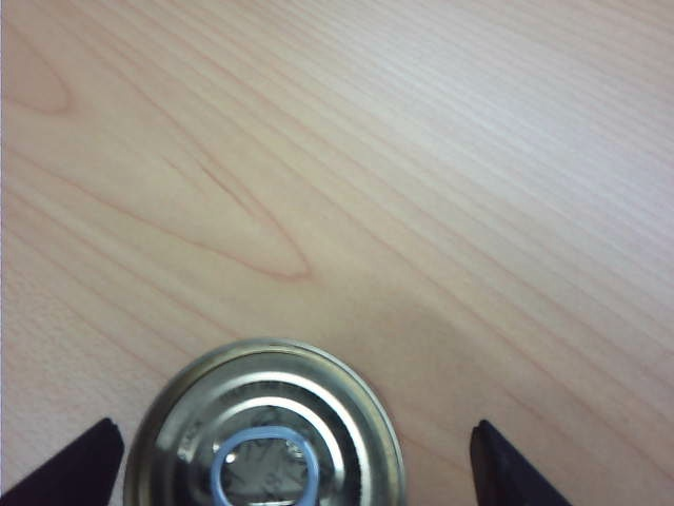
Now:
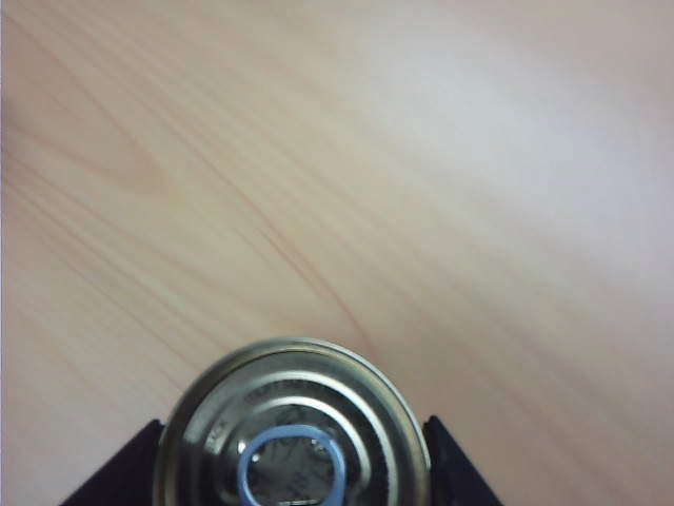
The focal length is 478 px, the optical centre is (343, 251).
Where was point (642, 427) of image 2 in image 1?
[612, 357]
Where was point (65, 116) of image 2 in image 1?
out of view
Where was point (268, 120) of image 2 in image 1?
[205, 41]
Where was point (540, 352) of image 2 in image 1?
[504, 283]
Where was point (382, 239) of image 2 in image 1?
[334, 169]
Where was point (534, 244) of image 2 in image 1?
[497, 168]
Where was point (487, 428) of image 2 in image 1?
[447, 365]
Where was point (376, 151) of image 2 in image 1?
[326, 72]
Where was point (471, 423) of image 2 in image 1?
[430, 360]
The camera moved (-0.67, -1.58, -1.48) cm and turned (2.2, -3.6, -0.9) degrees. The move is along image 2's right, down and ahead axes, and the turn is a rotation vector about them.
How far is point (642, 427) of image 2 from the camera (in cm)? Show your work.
Match in image 1: (612, 357)
Lens distortion: small
Corrected for the turn = (612, 357) rotated by (-2.2, 3.6, 0.9) degrees = (654, 386)
Shift in y = 386 - 427 = -41 px
Pixels from centre = 386 - 251 = 135 px
Depth = (focal length · move down - pixels from centre · move ahead) / shift = (478 · (-1.58) - 135 · (-1.48)) / (-41) = (-755.24 - (-199.8)) / (-41) = -555.44 / (-41) = 13.5 cm
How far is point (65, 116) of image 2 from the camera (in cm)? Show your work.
Match in image 1: out of view, so can't triangulate
Depth by eye ≈ 20.4 cm
